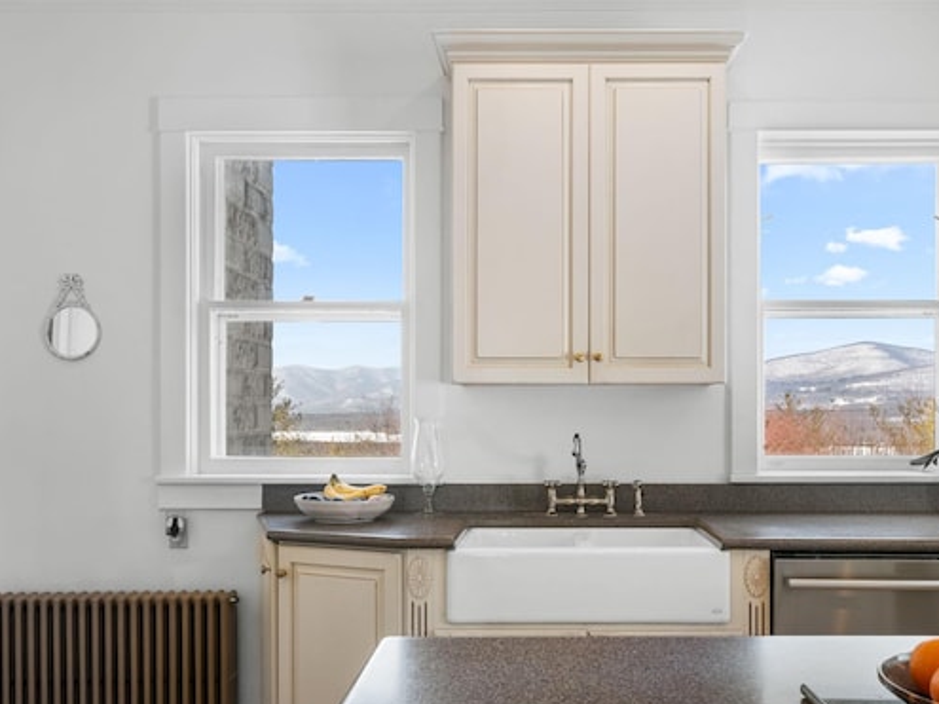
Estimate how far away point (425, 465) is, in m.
3.012
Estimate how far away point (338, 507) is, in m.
2.773
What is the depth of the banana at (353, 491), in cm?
286.7
